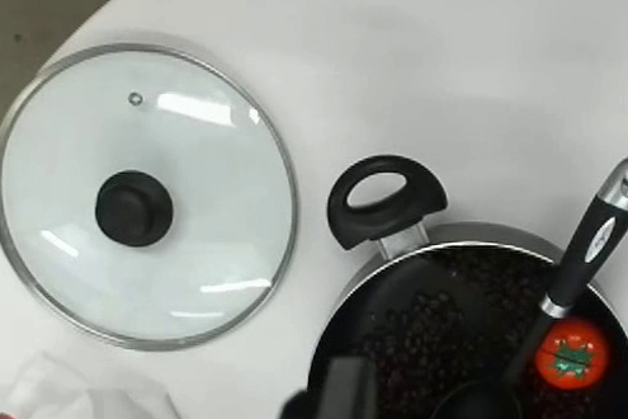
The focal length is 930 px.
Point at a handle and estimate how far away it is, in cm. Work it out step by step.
Location: (362, 222)
Endpoints: (327, 217), (431, 175)
Size in the image = √((431 - 327)² + (217 - 175)²) = 112 px
Physical size ≈ 7.9 cm
Depth = focal length · physical size / size in the image = 930 · 7.9 / 112 = 65.6 cm
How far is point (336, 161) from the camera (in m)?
0.75
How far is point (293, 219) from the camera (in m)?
0.76
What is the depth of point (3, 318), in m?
0.80
